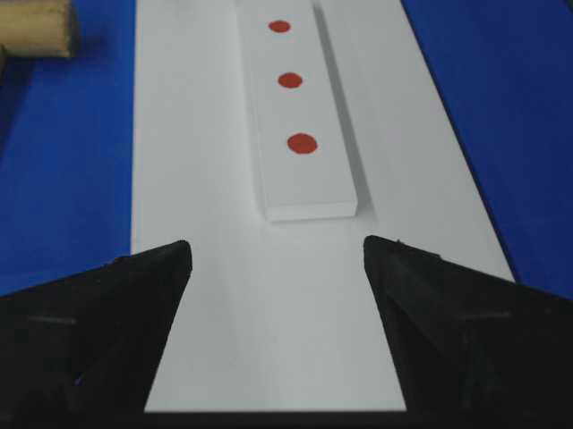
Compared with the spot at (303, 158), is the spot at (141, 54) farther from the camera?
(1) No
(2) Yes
2
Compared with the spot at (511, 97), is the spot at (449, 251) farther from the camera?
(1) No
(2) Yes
1
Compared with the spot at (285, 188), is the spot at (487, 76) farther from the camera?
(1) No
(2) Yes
2
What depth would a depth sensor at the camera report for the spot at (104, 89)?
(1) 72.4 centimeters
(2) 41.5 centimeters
2
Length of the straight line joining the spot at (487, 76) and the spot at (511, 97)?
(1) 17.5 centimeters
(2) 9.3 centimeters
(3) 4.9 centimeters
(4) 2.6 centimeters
4
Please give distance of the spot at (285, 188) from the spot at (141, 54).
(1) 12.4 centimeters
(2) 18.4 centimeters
2
